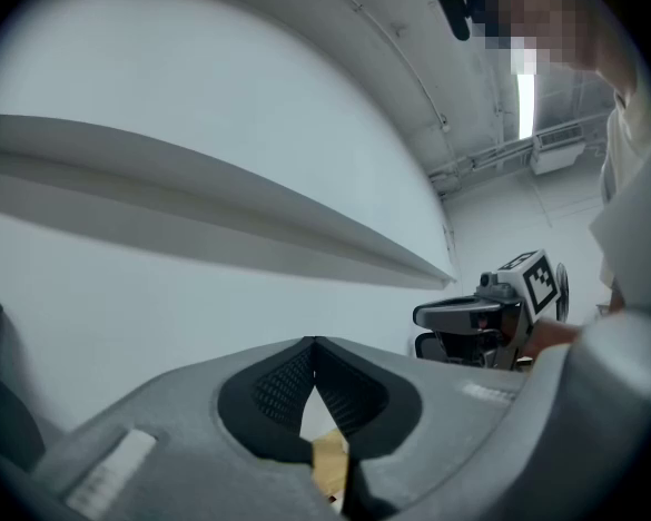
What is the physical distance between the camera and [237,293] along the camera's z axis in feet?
1.28

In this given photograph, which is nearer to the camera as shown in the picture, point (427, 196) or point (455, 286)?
point (427, 196)

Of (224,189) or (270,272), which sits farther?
(270,272)

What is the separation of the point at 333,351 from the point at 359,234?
0.56 metres

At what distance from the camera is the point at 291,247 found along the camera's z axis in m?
0.53

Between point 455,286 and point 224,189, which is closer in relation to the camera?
point 224,189

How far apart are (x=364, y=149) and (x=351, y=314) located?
2.420 ft

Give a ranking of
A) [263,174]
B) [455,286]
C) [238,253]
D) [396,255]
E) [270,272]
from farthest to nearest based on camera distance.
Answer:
[455,286] > [396,255] > [270,272] > [238,253] > [263,174]

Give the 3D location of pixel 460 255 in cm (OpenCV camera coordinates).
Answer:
(229.4, -6.9, 246.2)

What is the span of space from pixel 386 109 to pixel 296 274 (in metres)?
2.07

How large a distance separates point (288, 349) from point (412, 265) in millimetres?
1233

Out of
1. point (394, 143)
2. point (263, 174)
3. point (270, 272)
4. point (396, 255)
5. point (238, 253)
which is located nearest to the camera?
point (263, 174)

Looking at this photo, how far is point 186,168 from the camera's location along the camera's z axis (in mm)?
248

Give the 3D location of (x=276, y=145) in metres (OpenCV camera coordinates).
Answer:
(-0.114, -0.275, 0.342)

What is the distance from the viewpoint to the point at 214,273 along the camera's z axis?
360 mm

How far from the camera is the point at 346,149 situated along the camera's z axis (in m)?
0.57

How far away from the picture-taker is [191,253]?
33.1cm

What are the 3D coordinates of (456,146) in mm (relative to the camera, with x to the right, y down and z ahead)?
(1824, -1540, 1708)

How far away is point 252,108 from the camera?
30.8 cm

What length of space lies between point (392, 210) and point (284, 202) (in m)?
0.54

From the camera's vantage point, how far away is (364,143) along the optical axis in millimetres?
715

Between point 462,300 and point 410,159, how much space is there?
185.7cm

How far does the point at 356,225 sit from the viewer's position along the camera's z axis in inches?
20.99
